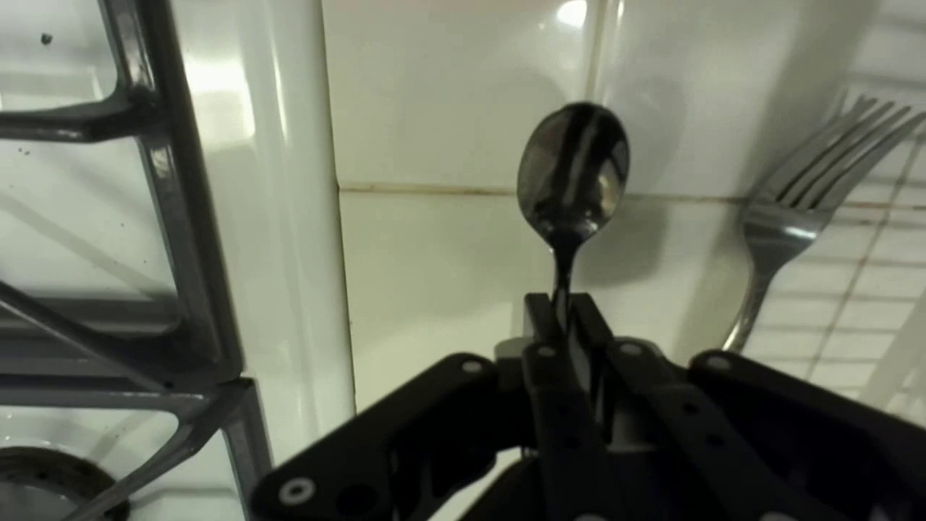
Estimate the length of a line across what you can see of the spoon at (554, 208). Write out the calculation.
Actual size ~ 2.8 cm
Edges: (516, 193), (602, 228)
Size in pixels = sqrt((602 - 516)**2 + (228 - 193)**2) = 93 px
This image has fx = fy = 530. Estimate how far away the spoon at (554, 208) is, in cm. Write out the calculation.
Distance from the camera = focal length * actual size / size in pixels = 530 * 2.8 / 93 = 16.0 cm
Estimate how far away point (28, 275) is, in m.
0.23
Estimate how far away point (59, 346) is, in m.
0.22
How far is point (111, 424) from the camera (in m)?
0.28
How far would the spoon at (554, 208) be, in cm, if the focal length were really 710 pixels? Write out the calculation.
Distance from the camera = focal length * actual size / size in pixels = 710 * 2.8 / 93 = 21.4 cm
